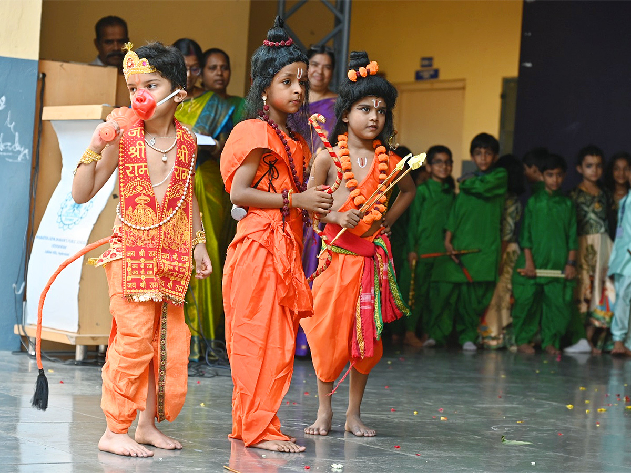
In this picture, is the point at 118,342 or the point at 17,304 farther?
the point at 17,304

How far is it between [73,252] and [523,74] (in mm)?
9328

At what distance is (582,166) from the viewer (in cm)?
1648

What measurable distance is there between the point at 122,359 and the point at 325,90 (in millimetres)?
6147

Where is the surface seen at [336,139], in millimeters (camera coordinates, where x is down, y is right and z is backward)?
(-439, 96, -8093)

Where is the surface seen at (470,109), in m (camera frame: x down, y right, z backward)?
(-1.53, 1.86, -21.56)

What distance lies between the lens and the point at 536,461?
273 inches

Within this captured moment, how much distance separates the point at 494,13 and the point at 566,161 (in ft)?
11.2

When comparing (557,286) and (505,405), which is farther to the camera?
(557,286)

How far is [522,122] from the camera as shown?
1902 cm

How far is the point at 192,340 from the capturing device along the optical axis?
11.5m

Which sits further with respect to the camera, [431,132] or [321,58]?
[431,132]

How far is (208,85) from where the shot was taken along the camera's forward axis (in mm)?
12125

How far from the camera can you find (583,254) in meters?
16.6

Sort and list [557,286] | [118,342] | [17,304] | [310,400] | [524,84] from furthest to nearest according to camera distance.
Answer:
[524,84]
[557,286]
[17,304]
[310,400]
[118,342]

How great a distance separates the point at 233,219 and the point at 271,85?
16.7ft

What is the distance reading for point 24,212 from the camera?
1158cm

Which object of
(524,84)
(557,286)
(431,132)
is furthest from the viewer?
(431,132)

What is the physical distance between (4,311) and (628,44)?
8.34 metres

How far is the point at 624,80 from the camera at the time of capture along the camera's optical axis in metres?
17.6

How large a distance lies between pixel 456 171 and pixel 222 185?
10.6 metres

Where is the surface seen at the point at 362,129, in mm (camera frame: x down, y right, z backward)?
(-467, 205, -7838)

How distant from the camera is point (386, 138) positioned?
26.3 feet
